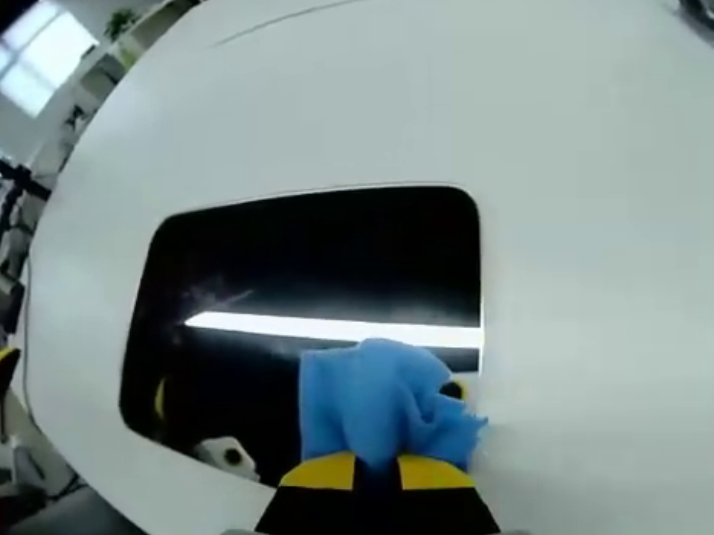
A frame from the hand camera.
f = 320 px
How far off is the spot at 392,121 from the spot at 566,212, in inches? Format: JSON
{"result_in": 4.8}
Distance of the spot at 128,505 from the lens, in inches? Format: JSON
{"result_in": 5.7}
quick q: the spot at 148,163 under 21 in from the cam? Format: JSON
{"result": true}
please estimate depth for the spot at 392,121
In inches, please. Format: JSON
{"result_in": 7.7}
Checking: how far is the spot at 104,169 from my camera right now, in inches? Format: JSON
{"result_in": 13.3}
